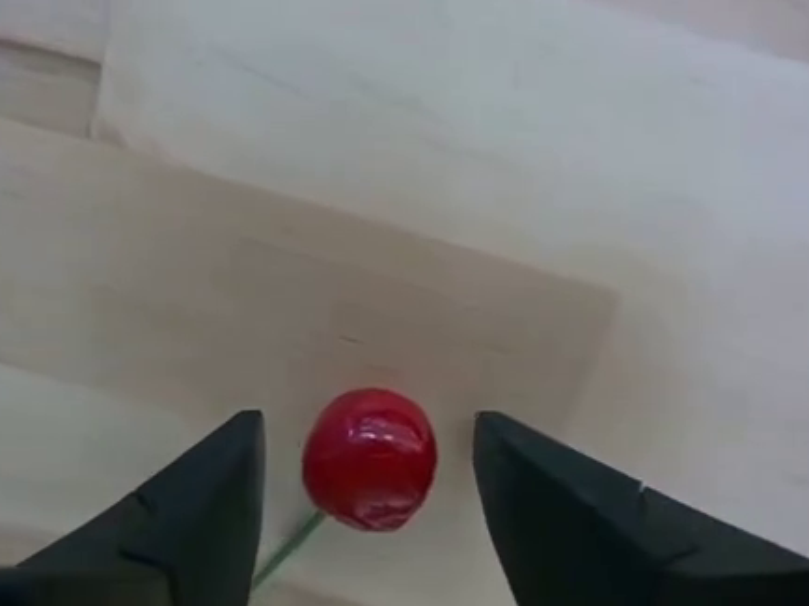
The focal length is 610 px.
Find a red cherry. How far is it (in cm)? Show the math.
Position in the image: (370, 457)
Endpoints: (302, 480), (409, 519)
Size in the image = √((409 − 302)² + (519 − 480)²) = 114 px
Real size ≈ 1.9 cm
Depth = focal length × real size ÷ size in the image = 610 × 1.9 ÷ 114 = 10.2 cm
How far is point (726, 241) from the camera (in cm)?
10.5
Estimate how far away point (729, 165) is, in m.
0.103
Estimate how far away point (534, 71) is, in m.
0.101
